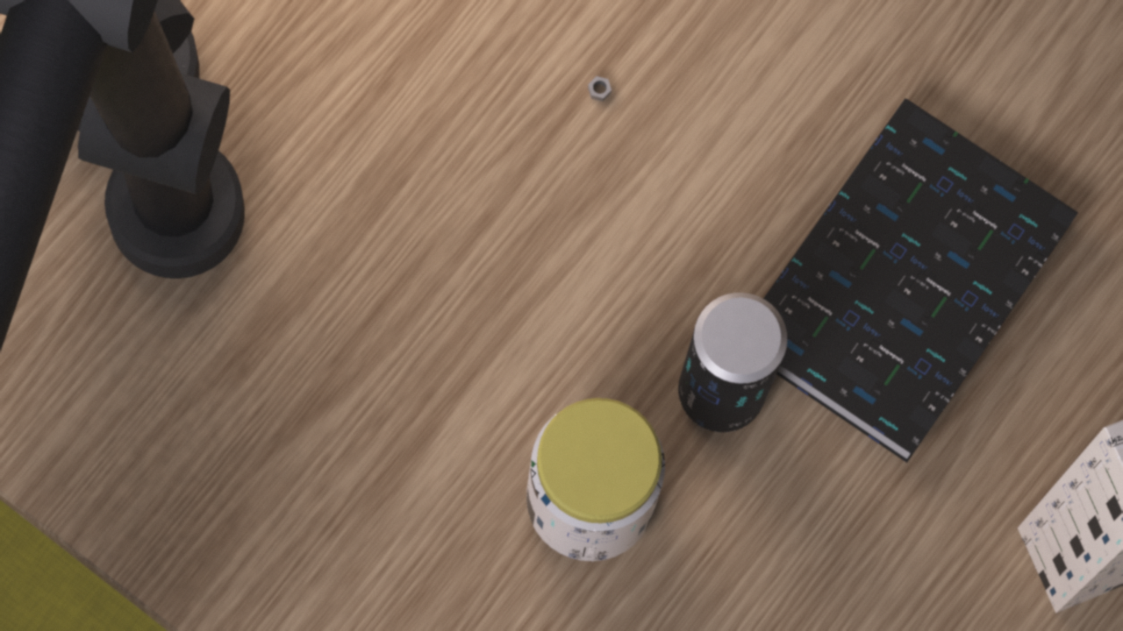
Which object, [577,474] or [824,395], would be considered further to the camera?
[824,395]

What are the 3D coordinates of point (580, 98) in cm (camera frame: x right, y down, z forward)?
(1.2, -13.4, 209.4)

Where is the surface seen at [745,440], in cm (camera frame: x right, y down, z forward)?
(11.1, 7.5, 204.2)

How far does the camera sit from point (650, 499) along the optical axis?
1.929 metres

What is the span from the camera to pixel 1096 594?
2.012m

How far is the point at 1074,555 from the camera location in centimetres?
193.0

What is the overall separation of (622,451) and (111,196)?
1.168 ft

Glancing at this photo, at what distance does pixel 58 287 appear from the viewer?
6.725 feet

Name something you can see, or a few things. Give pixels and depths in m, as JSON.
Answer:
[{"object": "nut", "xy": [599, 81], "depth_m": 2.093}, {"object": "jar", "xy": [595, 479], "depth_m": 1.913}]

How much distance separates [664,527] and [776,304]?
0.150 meters

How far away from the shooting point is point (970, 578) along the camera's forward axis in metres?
2.026

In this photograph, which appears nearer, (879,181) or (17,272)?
(17,272)

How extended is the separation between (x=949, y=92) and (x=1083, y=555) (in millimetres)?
339

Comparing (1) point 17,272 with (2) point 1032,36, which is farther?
(2) point 1032,36

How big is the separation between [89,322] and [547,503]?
0.318 m

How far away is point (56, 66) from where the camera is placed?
1544mm

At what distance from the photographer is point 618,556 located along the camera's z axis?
2.021 metres

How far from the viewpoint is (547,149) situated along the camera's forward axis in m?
2.085
